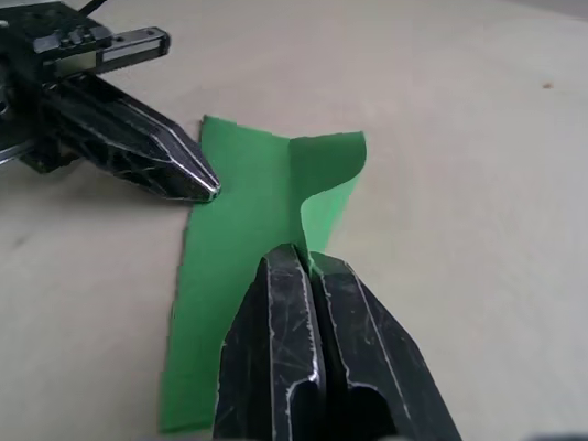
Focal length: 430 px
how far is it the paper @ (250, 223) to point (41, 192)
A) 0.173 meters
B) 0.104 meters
B)
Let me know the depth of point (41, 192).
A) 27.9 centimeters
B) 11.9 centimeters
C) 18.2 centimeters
C)
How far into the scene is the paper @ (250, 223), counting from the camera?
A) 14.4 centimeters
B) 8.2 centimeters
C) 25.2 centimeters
A)
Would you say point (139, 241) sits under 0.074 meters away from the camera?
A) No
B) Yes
A)
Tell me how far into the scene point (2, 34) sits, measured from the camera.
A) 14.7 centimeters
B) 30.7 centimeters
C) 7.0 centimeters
A)
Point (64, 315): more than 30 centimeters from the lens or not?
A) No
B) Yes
A)
